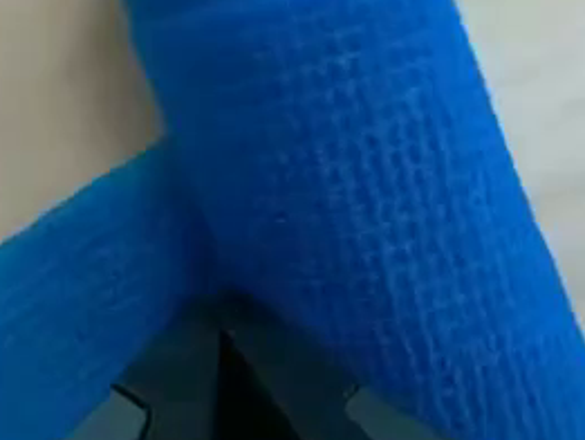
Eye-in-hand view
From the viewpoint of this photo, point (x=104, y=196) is ten centimetres away.
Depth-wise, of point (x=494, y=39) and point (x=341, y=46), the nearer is point (x=341, y=46).
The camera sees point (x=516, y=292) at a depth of ten centimetres.
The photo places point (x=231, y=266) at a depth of ten centimetres.
